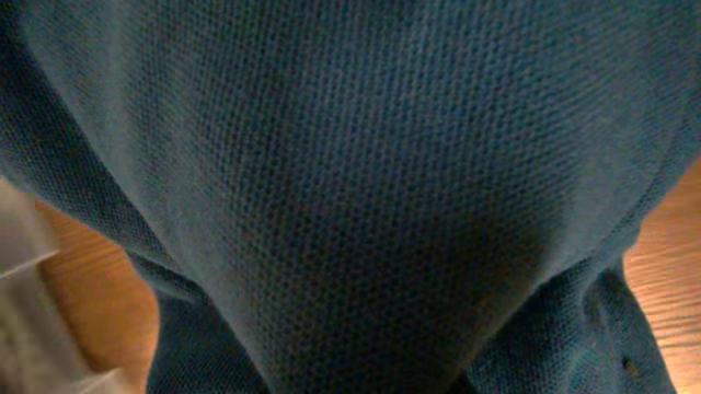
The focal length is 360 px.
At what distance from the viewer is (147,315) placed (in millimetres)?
276

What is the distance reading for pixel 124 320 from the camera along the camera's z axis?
0.921 feet

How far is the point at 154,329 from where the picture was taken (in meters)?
0.28

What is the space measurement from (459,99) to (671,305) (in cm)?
24.4

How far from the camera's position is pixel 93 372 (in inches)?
11.59

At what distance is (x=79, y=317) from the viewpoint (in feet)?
0.94

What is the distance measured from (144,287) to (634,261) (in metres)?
0.34

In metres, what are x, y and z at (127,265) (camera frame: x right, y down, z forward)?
(-0.169, 0.054, 0.272)

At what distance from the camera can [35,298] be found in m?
0.29

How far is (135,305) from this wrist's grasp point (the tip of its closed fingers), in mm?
252

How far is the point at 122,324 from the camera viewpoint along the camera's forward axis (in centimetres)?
28.2

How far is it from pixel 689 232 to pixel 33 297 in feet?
1.54

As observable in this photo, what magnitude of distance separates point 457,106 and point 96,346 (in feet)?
1.14

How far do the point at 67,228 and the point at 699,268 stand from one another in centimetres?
43.2

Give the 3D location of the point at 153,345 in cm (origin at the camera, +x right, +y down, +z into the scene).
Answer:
(-15.3, 11.8, 27.9)

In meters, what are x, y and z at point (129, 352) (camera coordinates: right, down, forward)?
(-0.176, 0.127, 0.284)

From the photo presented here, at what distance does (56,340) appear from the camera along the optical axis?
0.957ft

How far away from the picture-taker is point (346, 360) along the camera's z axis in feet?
0.21

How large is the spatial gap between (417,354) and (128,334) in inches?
11.76
